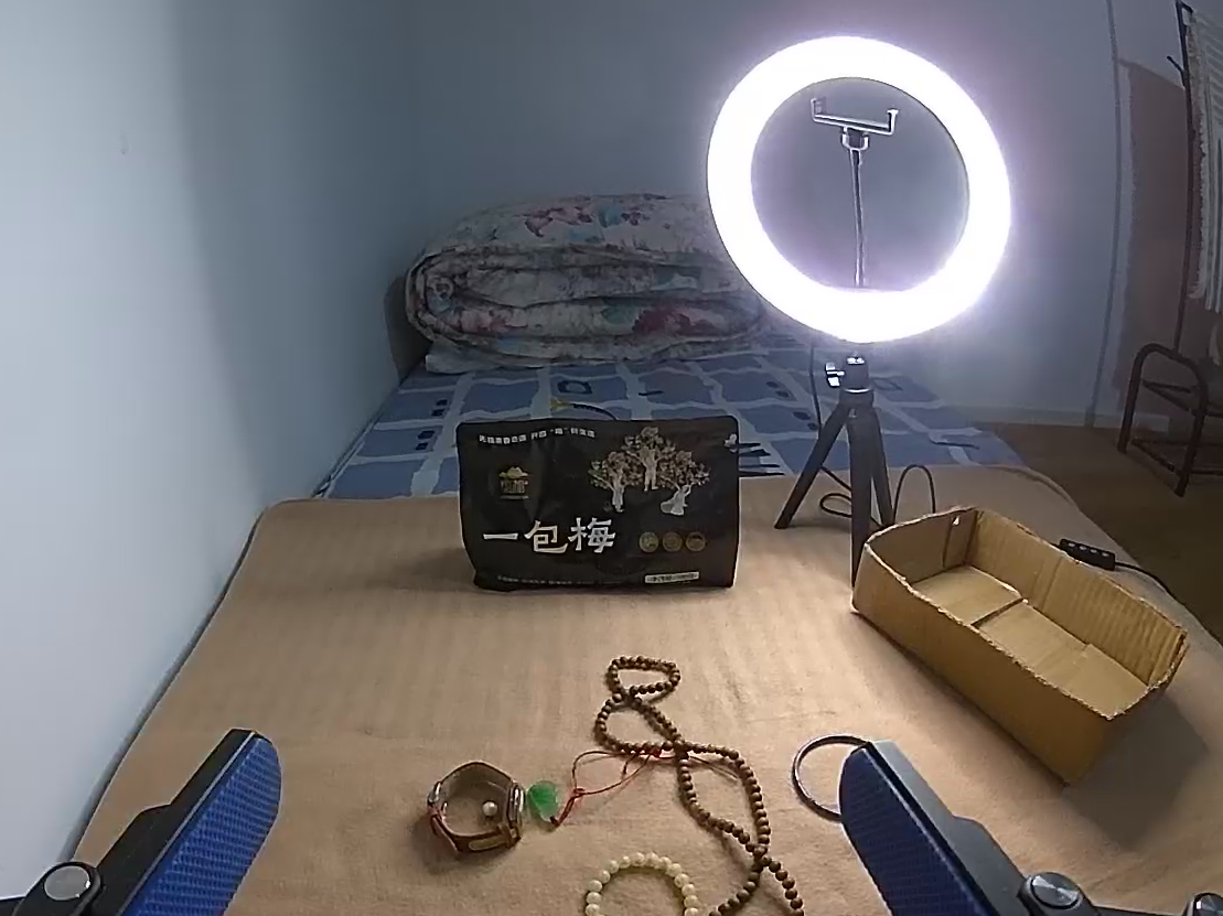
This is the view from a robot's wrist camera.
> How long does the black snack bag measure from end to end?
approximately 23 centimetres
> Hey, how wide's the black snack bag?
approximately 14 centimetres
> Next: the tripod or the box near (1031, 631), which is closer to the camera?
the box
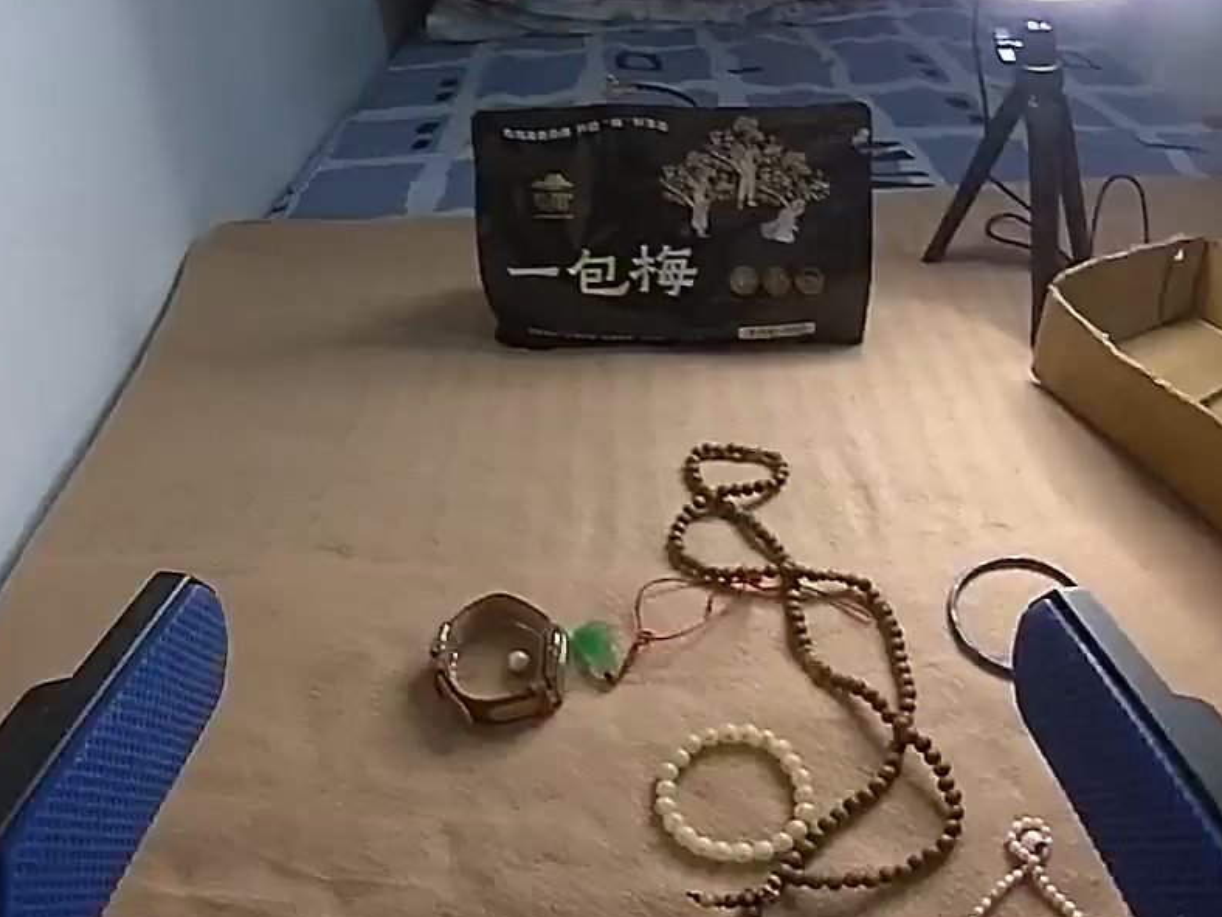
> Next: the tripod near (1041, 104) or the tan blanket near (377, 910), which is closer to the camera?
the tan blanket
